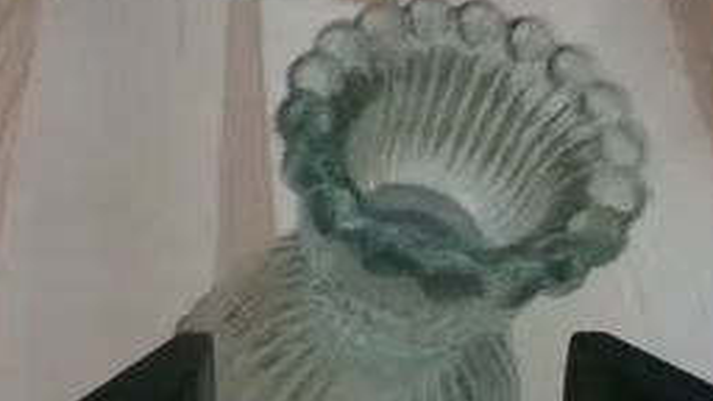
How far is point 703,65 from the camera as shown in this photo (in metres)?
0.26

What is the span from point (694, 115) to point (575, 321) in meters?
0.08

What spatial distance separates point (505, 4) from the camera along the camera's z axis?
258 mm

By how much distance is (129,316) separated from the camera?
18.5 cm

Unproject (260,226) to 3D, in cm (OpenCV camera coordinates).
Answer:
(-2.2, 0.6, 20.3)

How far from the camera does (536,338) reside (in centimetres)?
20.1

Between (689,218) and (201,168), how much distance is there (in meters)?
0.12

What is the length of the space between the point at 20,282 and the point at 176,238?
0.03 metres

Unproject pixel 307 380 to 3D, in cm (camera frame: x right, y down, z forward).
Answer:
(-0.8, 3.0, 14.8)

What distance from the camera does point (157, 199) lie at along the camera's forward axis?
202 millimetres

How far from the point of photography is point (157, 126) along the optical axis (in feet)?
0.70

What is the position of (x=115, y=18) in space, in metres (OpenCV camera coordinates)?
(-0.062, -0.047, 0.230)

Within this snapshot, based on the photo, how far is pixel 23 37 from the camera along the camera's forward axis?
8.66 inches

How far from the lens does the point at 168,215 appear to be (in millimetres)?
201

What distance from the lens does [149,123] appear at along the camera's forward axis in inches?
8.40
